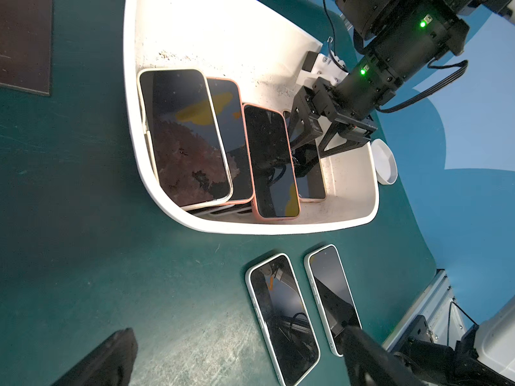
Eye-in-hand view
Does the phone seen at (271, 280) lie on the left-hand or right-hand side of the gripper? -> right
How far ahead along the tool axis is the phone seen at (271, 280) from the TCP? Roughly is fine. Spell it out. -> six inches
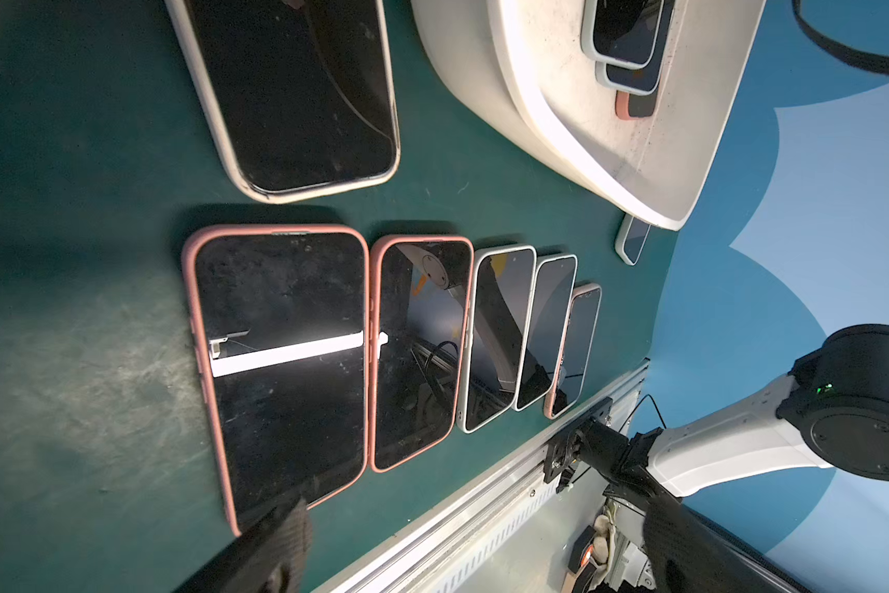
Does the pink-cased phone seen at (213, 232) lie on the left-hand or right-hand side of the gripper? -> left
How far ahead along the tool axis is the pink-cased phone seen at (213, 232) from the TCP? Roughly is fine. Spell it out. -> three inches
